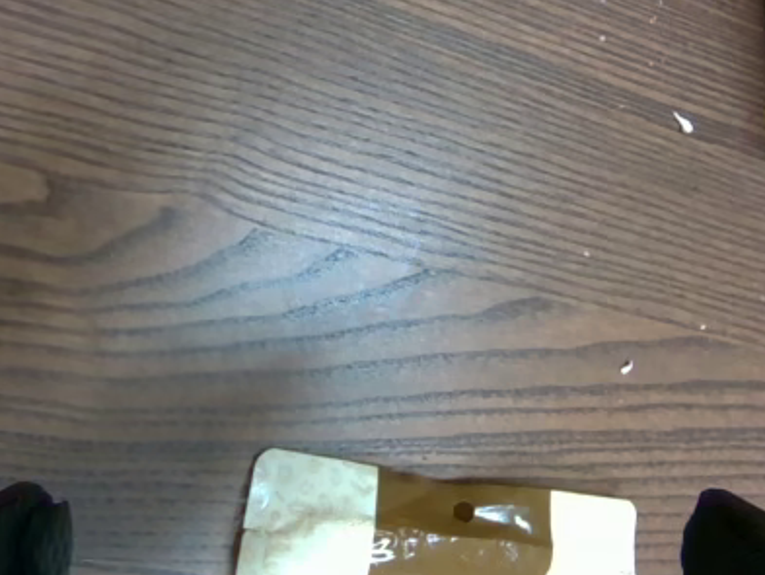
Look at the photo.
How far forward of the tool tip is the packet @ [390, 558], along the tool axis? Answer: around 0.085 m
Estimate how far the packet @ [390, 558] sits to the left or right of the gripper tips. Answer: right by 0.010 m
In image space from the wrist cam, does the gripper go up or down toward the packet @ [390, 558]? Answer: down
